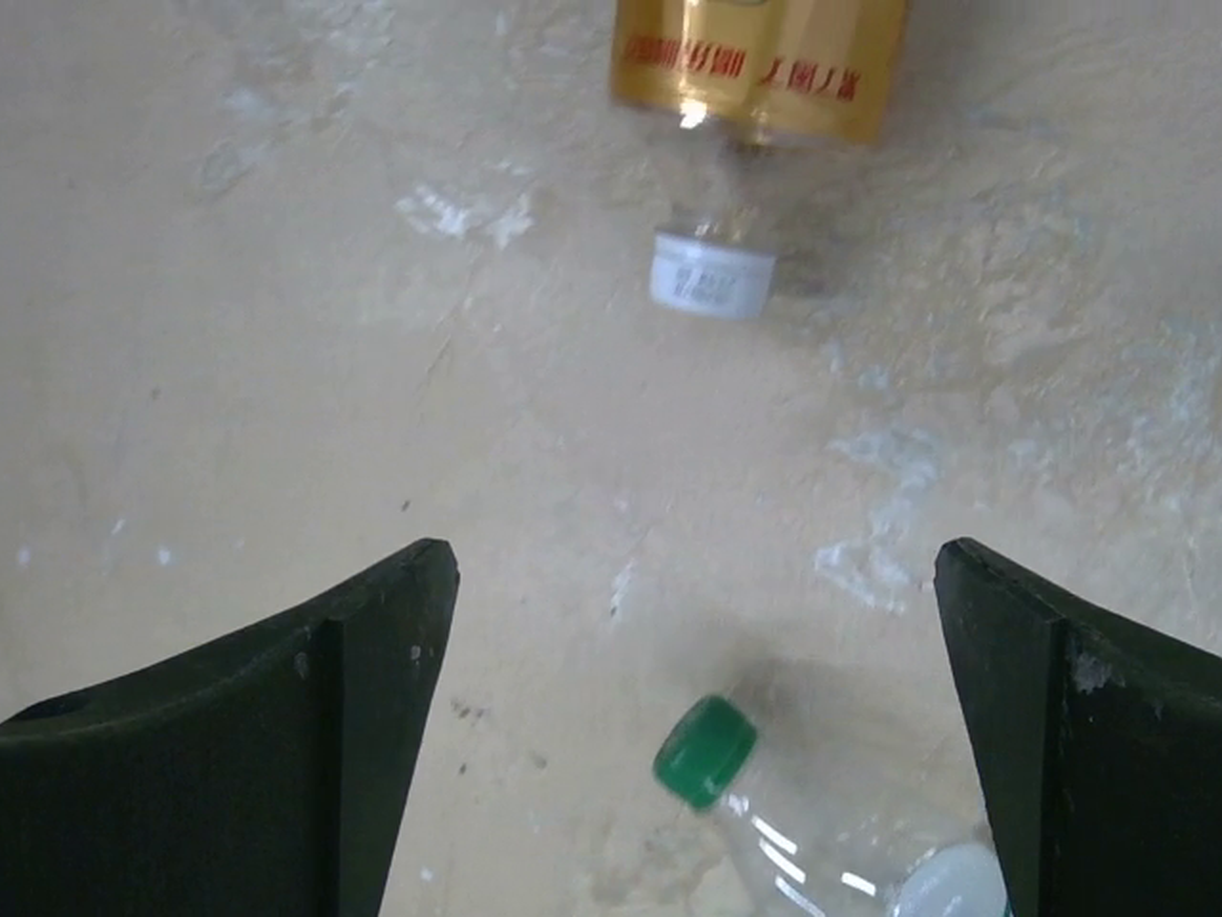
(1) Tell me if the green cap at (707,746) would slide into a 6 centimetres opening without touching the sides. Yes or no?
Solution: yes
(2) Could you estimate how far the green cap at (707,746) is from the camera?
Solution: It's 240 millimetres away.
